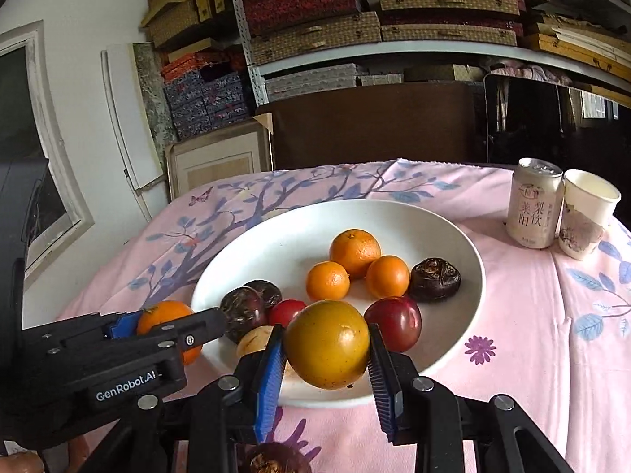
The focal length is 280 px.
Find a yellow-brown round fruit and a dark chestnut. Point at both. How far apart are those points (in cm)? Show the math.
Yellow-brown round fruit: at (326, 341), depth ≈ 9.8 cm
Dark chestnut: at (436, 279), depth ≈ 20.4 cm
Gap in the image plane ≈ 8.7 cm
Depth gap = 20.4 − 9.8 = 10.6 cm
Straight-line distance = √(gap in the image plane² + depth gap²) = √(8.7² + 10.6²) = 13.7 cm
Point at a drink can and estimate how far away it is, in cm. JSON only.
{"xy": [538, 186], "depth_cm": 20.8}
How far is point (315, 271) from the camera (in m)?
0.221
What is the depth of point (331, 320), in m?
0.102
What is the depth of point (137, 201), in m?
1.157
